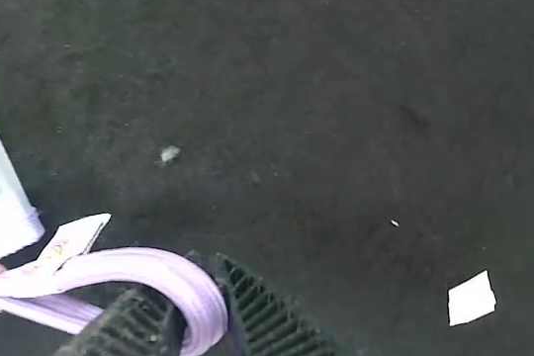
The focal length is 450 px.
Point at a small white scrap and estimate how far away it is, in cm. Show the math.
Pixel: (472, 297)
Opposite edges: (447, 304), (492, 291)
Apparent size = sqrt((492 - 447)**2 + (304 - 291)**2) = 47 px
Actual size ~ 2.3 cm
Distance = focal length * actual size / apparent size = 450 * 2.3 / 47 = 22.0 cm
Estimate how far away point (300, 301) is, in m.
0.210
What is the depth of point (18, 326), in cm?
19.7
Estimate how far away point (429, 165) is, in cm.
20.2
